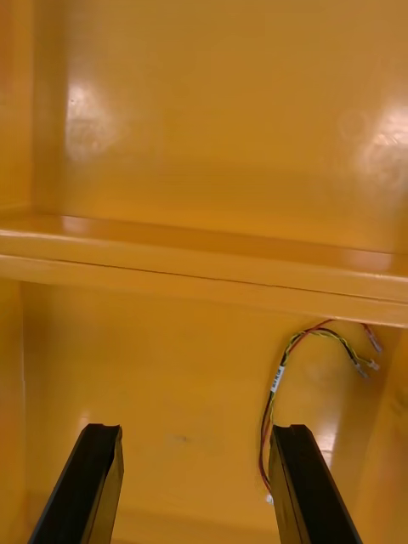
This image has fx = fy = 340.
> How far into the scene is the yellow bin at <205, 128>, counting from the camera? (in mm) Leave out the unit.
234
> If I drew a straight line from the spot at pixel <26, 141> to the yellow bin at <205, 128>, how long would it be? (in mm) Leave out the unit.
128
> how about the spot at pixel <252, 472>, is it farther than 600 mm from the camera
No
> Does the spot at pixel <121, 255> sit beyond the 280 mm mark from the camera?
No
